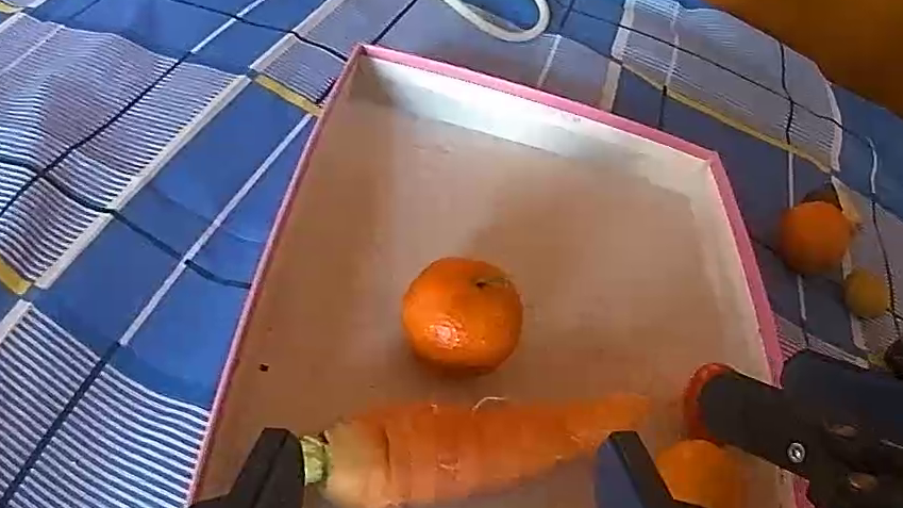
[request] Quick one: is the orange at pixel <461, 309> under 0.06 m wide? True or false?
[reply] True.
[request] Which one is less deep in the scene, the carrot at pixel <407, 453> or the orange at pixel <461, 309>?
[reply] The carrot.
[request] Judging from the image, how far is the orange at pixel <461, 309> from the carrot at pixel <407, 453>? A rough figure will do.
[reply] 0.05 m.
